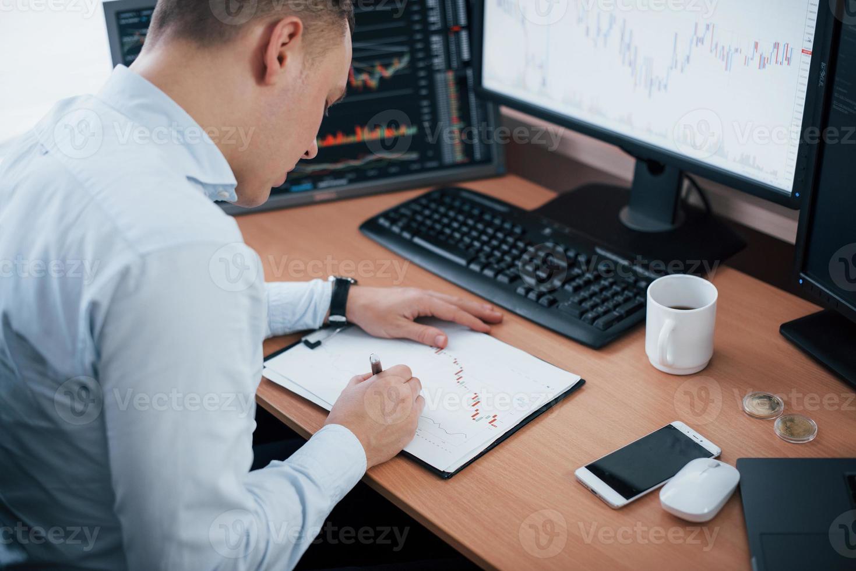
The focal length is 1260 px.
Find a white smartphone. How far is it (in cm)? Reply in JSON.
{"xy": [644, 463], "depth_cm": 119.0}
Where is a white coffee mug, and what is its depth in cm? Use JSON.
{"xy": [680, 324], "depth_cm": 127.0}
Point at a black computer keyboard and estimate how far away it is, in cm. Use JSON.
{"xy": [517, 262], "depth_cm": 147.5}
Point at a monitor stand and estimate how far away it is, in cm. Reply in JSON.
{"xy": [647, 221], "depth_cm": 155.5}
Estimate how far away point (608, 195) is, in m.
1.649
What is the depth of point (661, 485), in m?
1.169
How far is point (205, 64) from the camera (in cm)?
114.6
